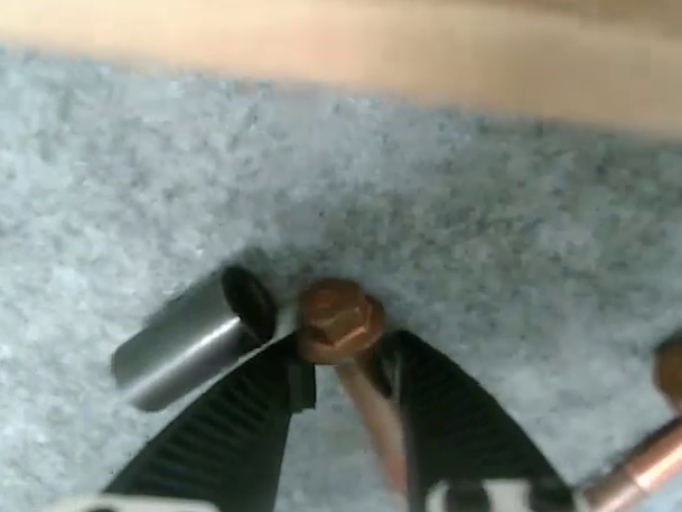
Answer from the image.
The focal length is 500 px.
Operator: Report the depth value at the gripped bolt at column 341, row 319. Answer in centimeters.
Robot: 10.2 centimeters
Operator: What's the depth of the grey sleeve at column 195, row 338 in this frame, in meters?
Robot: 0.102 meters
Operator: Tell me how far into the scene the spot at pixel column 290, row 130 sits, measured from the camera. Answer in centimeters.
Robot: 9.9 centimeters
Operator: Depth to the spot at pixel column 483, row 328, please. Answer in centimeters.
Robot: 11.9 centimeters
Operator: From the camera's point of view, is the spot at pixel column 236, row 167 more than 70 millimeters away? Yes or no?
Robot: Yes
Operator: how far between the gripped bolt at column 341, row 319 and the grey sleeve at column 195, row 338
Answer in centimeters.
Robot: 2.9 centimeters
